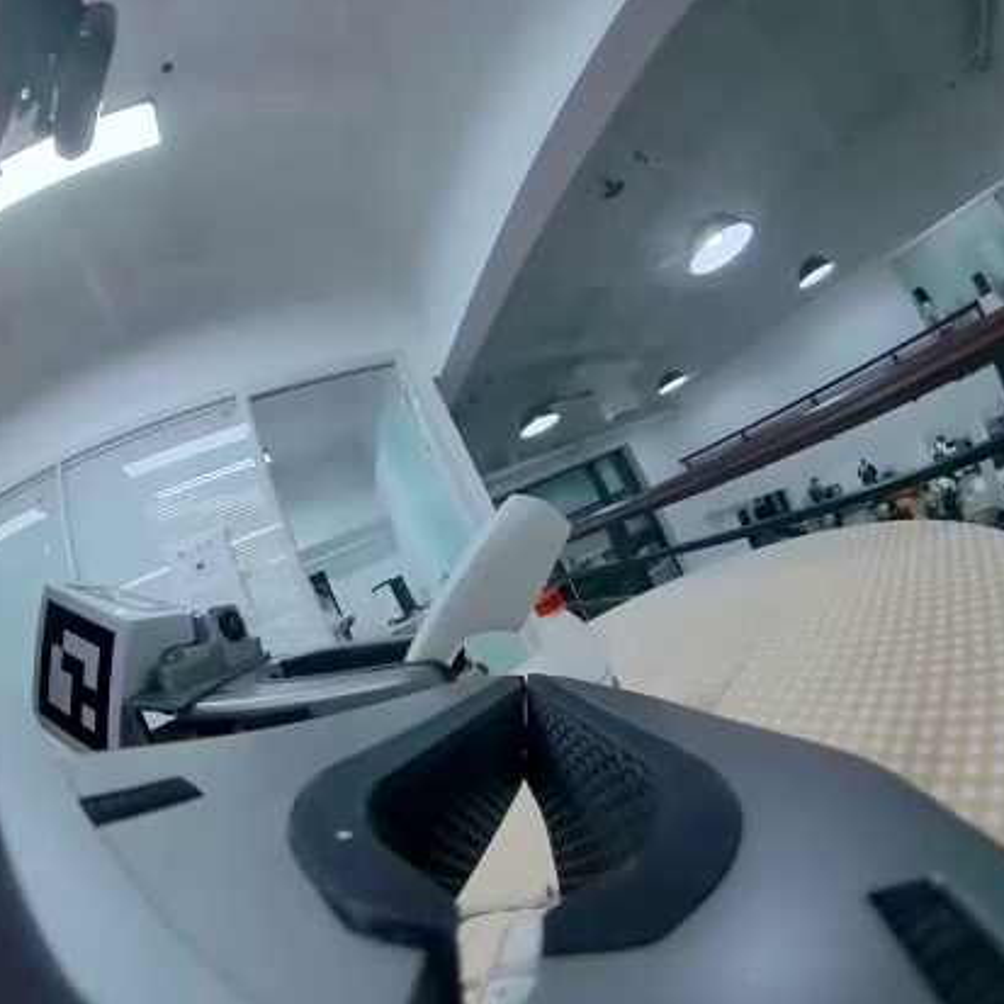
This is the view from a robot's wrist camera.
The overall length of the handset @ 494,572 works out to 7.1 centimeters.
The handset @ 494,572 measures 3.3 centimeters across.
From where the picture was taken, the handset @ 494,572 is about 13.7 centimeters away.
